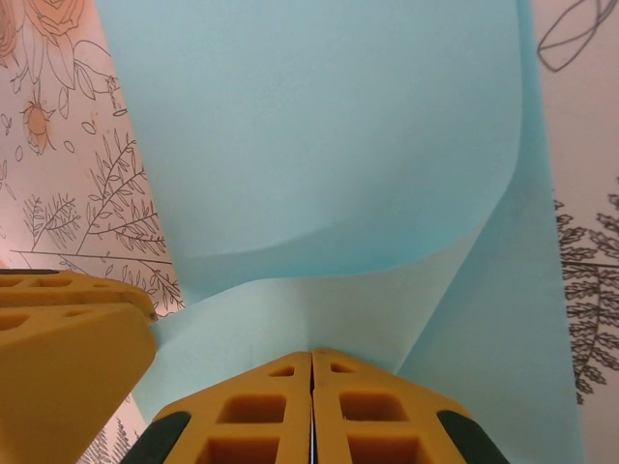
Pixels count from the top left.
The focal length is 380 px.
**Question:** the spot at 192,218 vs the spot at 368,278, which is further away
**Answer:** The spot at 192,218

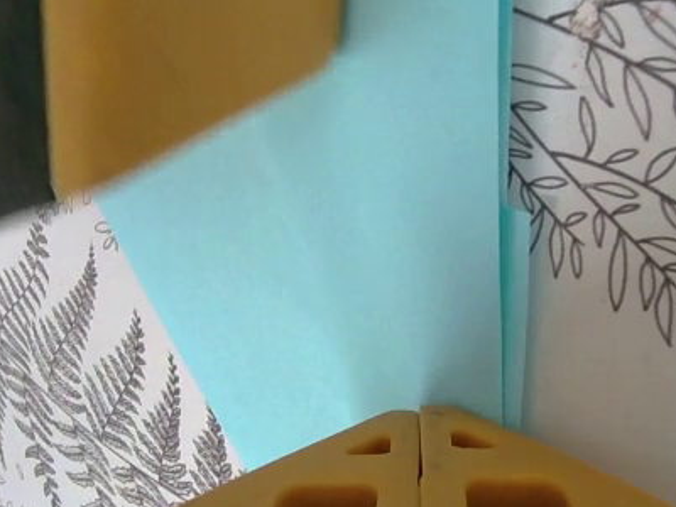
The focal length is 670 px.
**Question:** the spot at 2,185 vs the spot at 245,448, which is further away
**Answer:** The spot at 245,448

